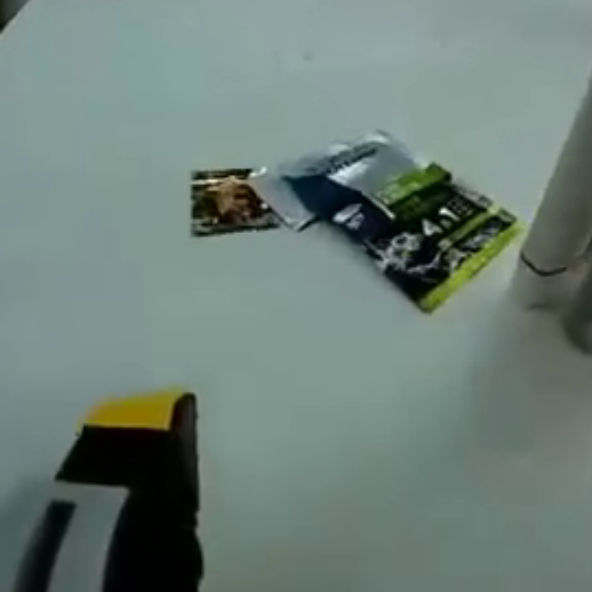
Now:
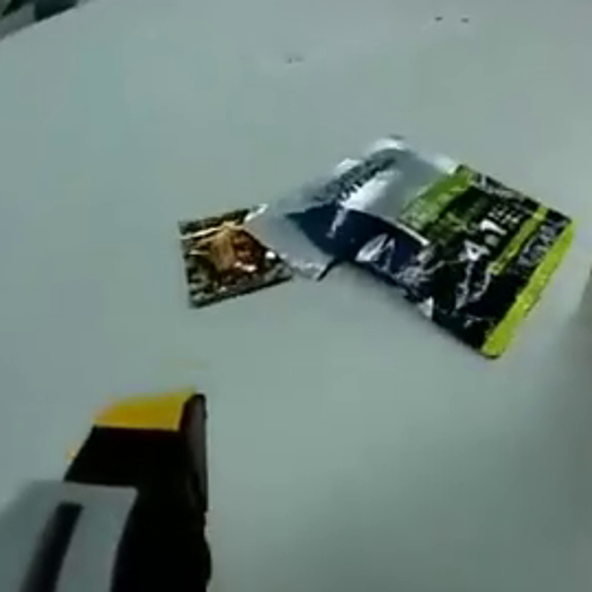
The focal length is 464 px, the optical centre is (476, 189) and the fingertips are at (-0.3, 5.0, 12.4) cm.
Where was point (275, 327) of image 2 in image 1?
[258, 261]
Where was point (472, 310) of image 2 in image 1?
[421, 274]
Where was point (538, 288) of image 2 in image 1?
[478, 265]
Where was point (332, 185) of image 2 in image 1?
[324, 161]
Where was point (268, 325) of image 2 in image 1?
[253, 258]
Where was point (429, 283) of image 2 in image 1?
[390, 248]
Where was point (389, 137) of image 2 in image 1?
[377, 132]
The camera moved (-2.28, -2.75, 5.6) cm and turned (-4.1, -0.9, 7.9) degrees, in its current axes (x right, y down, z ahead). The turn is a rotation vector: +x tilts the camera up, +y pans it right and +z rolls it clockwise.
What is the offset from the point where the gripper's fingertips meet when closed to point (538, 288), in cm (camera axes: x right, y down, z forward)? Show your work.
In image 1: (478, 265)
Lens distortion: small
With the camera's turn undone = (478, 265) rotated by (4.1, 0.9, -7.9) degrees = (493, 230)
Disparity in y = 230 - 288 = -58 px
Pixels from centre = 230 - 189 = 41 px
Depth = (focal length * move down - pixels from centre * move ahead) / disparity = (464 * (-2.75) - 41 * 5.6) / (-58) = (-1276 - 229.6) / (-58) = -1505.6 / (-58) = 26.0 cm
Right of the camera ≈ 3.5 cm
Down from the camera ≈ 5.7 cm
Offset = (right, down, depth) - fingertips = (3.5, 5.7, 26.0) - (-0.3, 5.0, 12.4) = (3.8, 0.7, 13.6) cm
Between the fingers? no
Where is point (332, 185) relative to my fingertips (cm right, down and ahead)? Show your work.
In image 1: (324, 161)
Lens distortion: small
With the camera's turn undone = (324, 161) rotated by (4.1, 0.9, -7.9) degrees = (327, 149)
Disparity in y = 149 - 185 = -36 px
Pixels from centre = 149 - 189 = -40 px
Depth = (focal length * move down - pixels from centre * move ahead) / disparity = (464 * (-2.75) - (-40) * 5.6) / (-36) = (-1276 - (-224)) / (-36) = -1052 / (-36) = 29.2 cm
Right of the camera ≈ -9.4 cm
Down from the camera ≈ -0.3 cm
Offset = (right, down, depth) - fingertips = (-9.4, -0.3, 29.2) - (-0.3, 5.0, 12.4) = (-9.1, -5.3, 16.8) cm
Between the fingers? no
